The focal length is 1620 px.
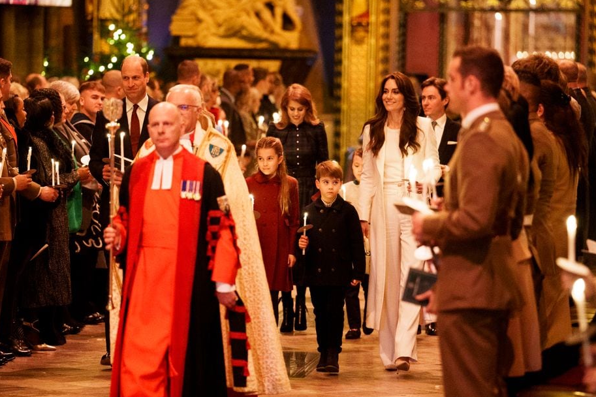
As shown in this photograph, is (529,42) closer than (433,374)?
No

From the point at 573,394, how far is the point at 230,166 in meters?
2.71

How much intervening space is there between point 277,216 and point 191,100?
324 cm

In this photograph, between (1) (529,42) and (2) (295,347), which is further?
(1) (529,42)

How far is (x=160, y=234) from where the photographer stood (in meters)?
8.60

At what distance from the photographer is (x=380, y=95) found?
471 inches

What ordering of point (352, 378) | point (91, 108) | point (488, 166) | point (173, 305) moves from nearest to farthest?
point (488, 166)
point (173, 305)
point (352, 378)
point (91, 108)

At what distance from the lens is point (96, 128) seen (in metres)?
11.3

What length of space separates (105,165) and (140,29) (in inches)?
661

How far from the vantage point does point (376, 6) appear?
27700 mm

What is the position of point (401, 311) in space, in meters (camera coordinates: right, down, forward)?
(0.74, 0.81, 11.63)

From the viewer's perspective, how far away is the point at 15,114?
12713 millimetres

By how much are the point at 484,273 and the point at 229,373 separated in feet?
8.31

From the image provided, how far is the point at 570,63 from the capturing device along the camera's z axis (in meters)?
13.1

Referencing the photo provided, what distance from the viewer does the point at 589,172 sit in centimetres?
1611

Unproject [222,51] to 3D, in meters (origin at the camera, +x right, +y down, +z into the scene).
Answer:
(-1.31, -2.53, 28.03)

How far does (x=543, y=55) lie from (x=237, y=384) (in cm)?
265

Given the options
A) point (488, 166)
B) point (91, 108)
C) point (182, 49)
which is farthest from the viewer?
point (182, 49)

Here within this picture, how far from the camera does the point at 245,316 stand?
8973mm

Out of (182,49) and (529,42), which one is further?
(529,42)

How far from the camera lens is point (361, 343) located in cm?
1390

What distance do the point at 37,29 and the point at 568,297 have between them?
15934mm

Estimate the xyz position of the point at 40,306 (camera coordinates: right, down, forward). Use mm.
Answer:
(-2040, 855, 12849)
